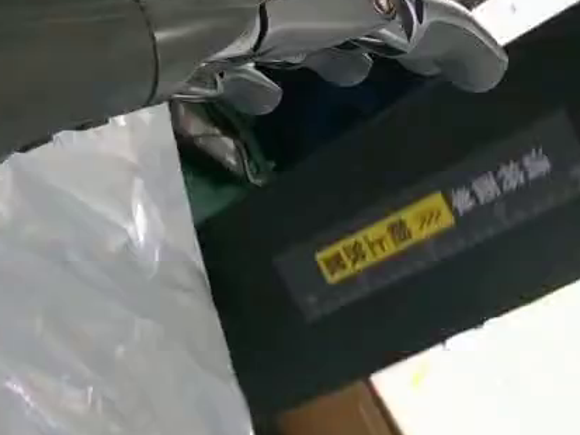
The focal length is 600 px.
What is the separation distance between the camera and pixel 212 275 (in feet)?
1.319

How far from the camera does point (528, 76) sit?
1.035 feet

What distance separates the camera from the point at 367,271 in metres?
0.368

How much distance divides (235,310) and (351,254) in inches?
3.49

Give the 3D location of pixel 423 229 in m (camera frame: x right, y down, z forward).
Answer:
(0.080, 0.007, 0.352)

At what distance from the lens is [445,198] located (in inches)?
13.54

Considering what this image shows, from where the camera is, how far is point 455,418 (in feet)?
1.728

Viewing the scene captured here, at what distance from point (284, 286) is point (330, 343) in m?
0.047

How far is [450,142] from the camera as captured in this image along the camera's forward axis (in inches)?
13.25

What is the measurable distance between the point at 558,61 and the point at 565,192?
0.238ft

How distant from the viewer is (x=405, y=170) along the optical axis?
1.143ft

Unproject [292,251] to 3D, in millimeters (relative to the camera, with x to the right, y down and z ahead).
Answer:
(3, 22, 381)

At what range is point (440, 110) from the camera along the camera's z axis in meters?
0.335

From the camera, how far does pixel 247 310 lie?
1.306ft

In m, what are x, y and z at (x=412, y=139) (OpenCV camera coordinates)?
(0.071, -0.045, 0.344)
